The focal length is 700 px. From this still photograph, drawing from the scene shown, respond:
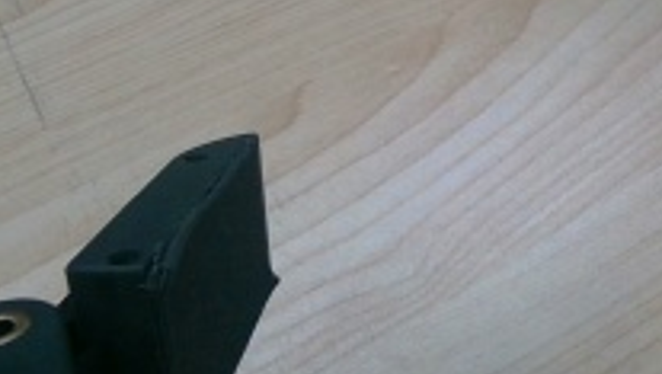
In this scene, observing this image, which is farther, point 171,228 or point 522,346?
point 522,346

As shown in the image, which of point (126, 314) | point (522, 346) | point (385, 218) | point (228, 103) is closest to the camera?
point (126, 314)

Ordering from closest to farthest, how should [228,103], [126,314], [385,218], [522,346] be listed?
1. [126,314]
2. [522,346]
3. [385,218]
4. [228,103]

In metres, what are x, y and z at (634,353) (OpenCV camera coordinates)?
(0.068, 0.037, 0.147)

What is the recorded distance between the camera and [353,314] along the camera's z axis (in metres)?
0.164

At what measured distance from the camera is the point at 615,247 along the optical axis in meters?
0.163

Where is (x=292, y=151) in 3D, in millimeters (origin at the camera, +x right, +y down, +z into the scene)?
(-10, -10, 197)

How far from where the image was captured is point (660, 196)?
0.170m

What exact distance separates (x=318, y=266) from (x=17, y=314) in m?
0.100

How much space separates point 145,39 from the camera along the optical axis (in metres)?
0.236

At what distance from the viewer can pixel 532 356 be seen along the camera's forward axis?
0.494 feet

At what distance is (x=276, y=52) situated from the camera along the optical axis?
0.224 meters

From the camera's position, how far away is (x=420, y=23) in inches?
8.81

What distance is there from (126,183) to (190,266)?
0.407 feet

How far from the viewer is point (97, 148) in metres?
0.208

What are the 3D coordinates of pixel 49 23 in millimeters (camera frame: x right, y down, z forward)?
(-92, -55, 247)

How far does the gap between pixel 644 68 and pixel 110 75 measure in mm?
164

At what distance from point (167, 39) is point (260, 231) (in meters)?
0.145

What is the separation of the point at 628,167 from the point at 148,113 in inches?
5.45

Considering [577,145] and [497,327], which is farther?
[577,145]

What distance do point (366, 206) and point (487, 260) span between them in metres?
0.035

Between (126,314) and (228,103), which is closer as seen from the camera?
(126,314)

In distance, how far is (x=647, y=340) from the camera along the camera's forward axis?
0.487ft
